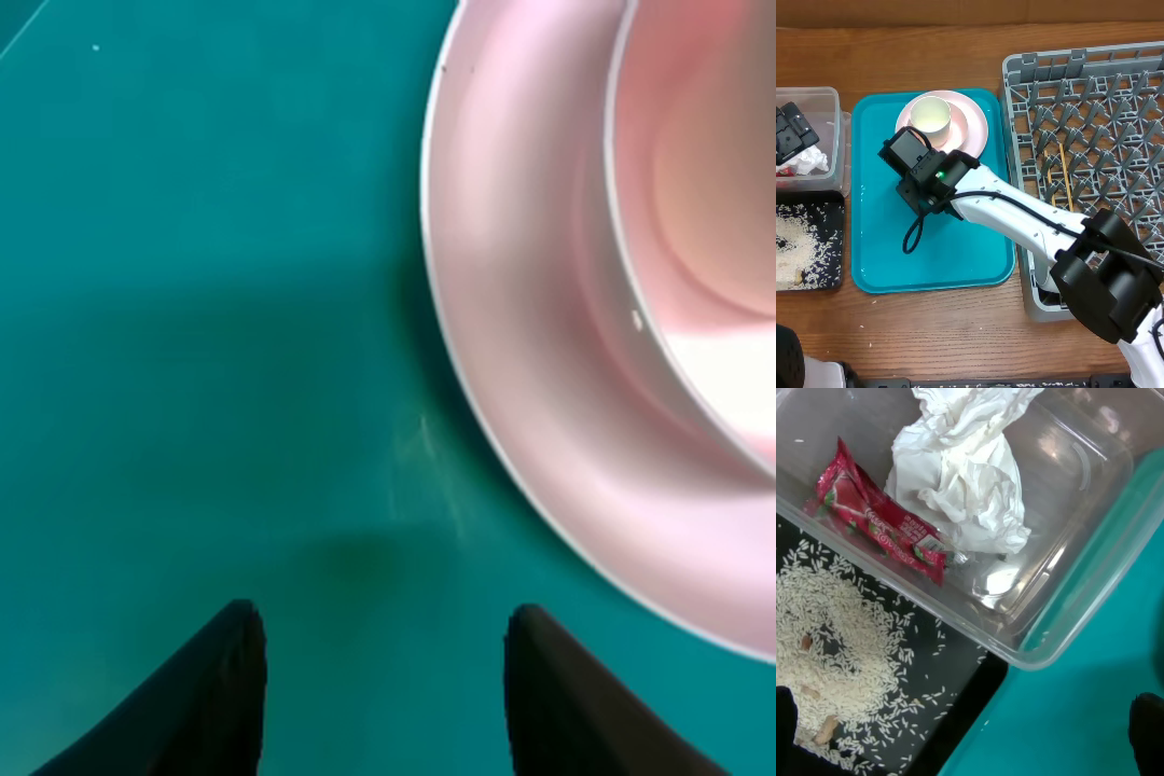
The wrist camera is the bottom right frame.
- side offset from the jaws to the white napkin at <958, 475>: 0.2 inches left
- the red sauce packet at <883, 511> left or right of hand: Left
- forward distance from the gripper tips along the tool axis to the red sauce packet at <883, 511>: 7.3 inches
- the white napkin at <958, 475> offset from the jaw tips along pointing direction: 7.5 inches
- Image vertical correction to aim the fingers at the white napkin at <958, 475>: Up
